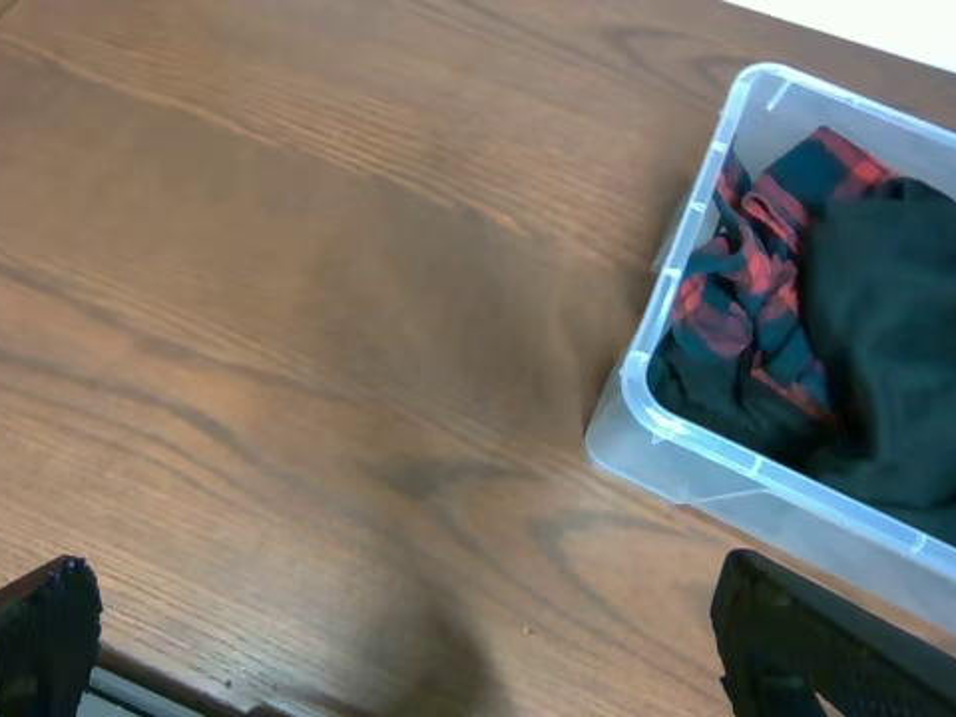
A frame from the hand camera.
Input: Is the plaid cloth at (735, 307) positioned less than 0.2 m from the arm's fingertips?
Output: no
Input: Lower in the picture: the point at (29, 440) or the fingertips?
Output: the fingertips
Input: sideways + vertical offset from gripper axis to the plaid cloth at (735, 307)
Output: right by 0.205 m / down by 0.069 m
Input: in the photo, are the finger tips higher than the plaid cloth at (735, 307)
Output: no
